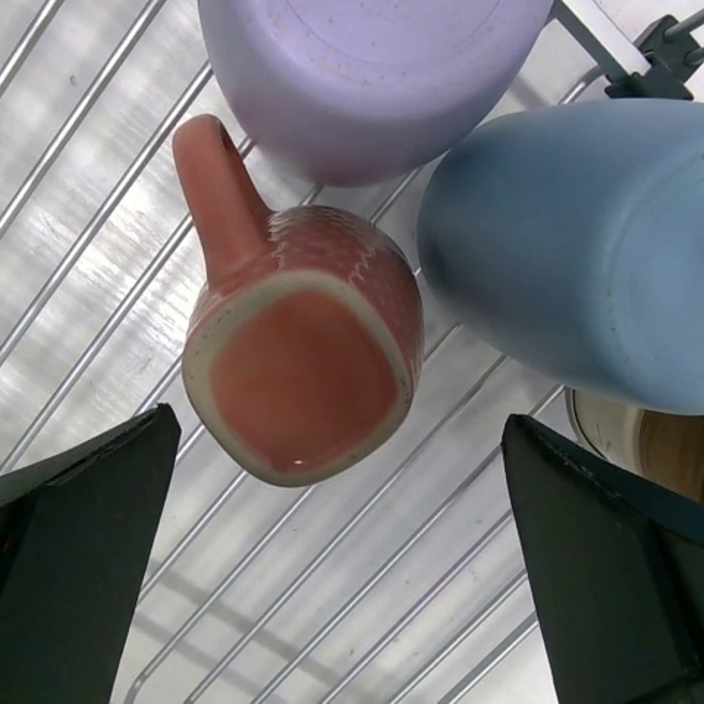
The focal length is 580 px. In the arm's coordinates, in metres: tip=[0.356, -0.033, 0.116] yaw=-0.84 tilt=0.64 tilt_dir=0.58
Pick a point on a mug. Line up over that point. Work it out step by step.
Mug: at (302, 352)
Spot straight below the gripper: (338, 423)
Offset right in the image ≈ -0.009 m
Offset up in the image ≈ 0.026 m
Image right, in the arm's axes = (cos(yaw), sin(yaw)) = (cos(-0.84), sin(-0.84)) = (0.667, -0.745)
Image up, in the arm's axes = (-sin(yaw), cos(yaw)) = (0.745, 0.667)
Move = offset right × image right + offset up × image up = -0.009 × (0.667, -0.745) + 0.026 × (0.745, 0.667) = (0.013, 0.024) m
Target = tip + move = (0.356, -0.033) + (0.013, 0.024) = (0.369, -0.009) m
Length of the move = √(0.013² + 0.024²) = 0.027 m
Lined up before moving (within 0.02 m)? 0.027 ≥ 0.02, so no
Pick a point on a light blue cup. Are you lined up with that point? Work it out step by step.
Light blue cup: at (635, 245)
Spot straight below the gripper: (338, 423)
Offset right in the image ≈ 0.047 m
Offset up in the image ≈ 0.049 m
Image right, in the arm's axes = (cos(yaw), sin(yaw)) = (cos(-0.84), sin(-0.84)) = (0.667, -0.745)
Image up, in the arm's axes = (-sin(yaw), cos(yaw)) = (0.745, 0.667)
Move = offset right × image right + offset up × image up = 0.047 × (0.667, -0.745) + 0.049 × (0.745, 0.667) = (0.068, -0.002) m
Target = tip + move = (0.356, -0.033) + (0.068, -0.002) = (0.424, -0.035) m
Length of the move = √(0.068² + (-0.002)²) = 0.068 m
Lined up (within 0.02 m)? 0.068 ≥ 0.02, so no
